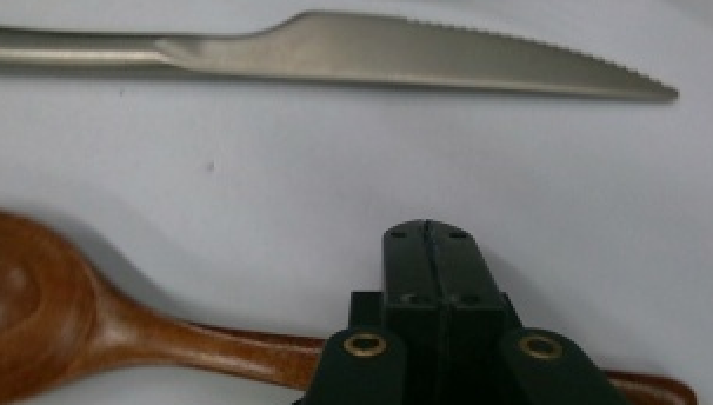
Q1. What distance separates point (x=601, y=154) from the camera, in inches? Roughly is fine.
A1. ~5in

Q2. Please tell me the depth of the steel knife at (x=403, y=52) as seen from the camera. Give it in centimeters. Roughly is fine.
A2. ~13cm

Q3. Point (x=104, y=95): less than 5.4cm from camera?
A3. no

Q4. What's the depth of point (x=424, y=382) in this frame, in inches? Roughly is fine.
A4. ~3in

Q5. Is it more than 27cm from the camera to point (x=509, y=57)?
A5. no

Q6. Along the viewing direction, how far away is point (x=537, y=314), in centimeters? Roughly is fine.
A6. ~11cm

